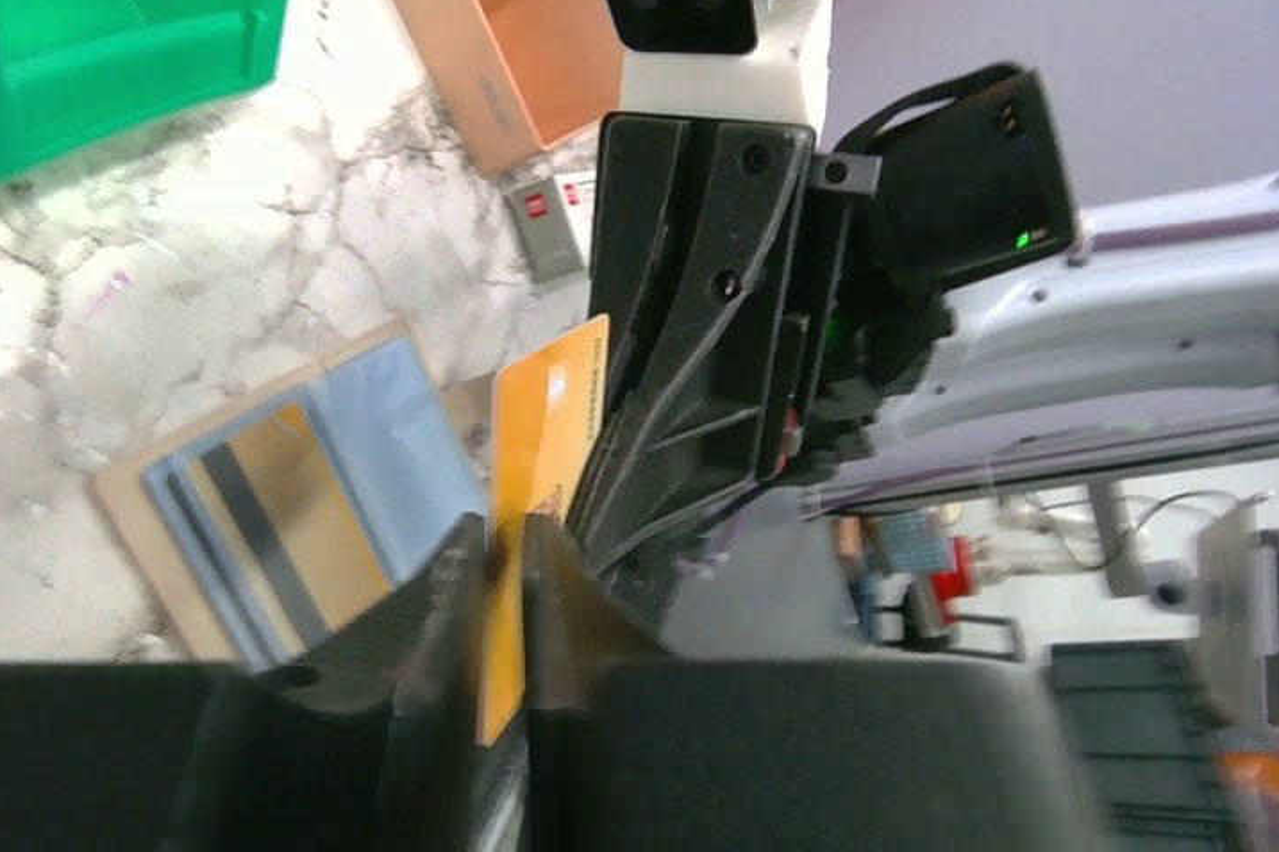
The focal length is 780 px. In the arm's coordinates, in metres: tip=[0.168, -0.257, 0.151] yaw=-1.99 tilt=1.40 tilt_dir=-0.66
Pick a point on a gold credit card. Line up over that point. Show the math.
Gold credit card: at (547, 392)
Going straight down, the gripper lands at: (117, 608)
Gap right in the image ≈ -0.002 m
Gap up in the image ≈ 0.026 m
Image right, in the arm's axes = (cos(yaw), sin(yaw)) = (cos(-1.99), sin(-1.99)) = (-0.407, -0.913)
Image up, in the arm's axes = (-sin(yaw), cos(yaw)) = (0.913, -0.407)
Move = gap right × image right + gap up × image up = -0.002 × (-0.407, -0.913) + 0.026 × (0.913, -0.407) = (0.025, -0.009) m
Goal = tip + move = (0.168, -0.257) + (0.025, -0.009) = (0.193, -0.266) m
Distance to move = √(0.025² + (-0.009)²) = 0.027 m
Lined up before moving (within 0.02 m)? 0.027 ≥ 0.02, so no
